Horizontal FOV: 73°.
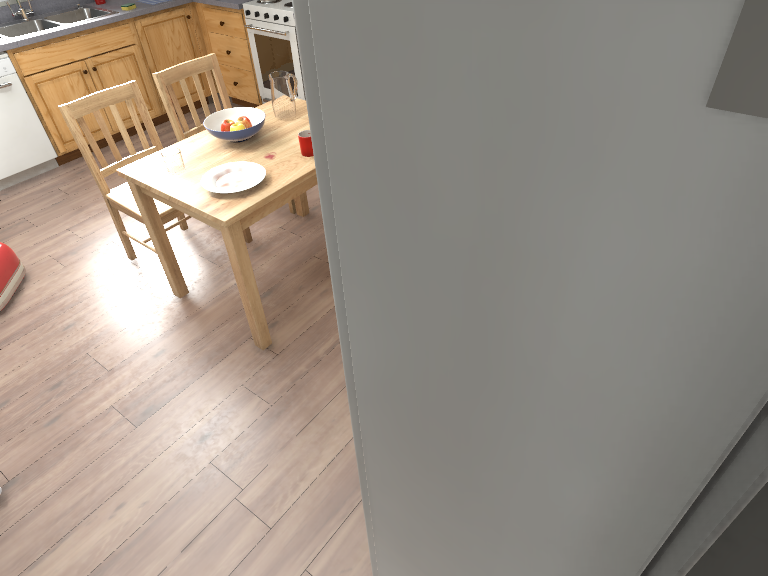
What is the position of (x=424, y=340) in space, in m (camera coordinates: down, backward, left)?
(0.017, -0.170, -0.013)

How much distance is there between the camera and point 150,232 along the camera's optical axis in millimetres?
2502

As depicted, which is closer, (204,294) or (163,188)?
(163,188)

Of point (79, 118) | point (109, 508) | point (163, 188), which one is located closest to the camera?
point (109, 508)

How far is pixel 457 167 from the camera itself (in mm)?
124

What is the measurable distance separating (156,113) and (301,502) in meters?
3.764

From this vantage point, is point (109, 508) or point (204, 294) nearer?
point (109, 508)

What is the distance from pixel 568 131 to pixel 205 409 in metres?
2.318

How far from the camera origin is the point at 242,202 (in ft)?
6.689

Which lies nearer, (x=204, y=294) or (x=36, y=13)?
(x=204, y=294)

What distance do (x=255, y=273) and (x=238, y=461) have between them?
117.8cm

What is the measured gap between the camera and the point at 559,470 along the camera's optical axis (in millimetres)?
164

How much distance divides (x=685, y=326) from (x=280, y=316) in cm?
258.7

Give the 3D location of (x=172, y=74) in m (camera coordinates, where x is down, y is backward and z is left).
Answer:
(-1.176, -2.836, 1.165)

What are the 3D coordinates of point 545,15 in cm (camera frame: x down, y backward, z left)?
(-4.9, -9.3, -2.9)

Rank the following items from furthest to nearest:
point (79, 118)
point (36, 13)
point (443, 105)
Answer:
point (36, 13) > point (79, 118) > point (443, 105)

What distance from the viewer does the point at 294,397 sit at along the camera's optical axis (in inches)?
87.99

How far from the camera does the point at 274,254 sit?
3027 millimetres

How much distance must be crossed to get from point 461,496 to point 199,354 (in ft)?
7.949

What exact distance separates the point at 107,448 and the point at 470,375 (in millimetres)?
2315

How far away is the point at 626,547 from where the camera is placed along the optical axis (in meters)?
0.165

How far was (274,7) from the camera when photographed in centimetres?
381.9

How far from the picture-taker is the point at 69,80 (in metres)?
3.768
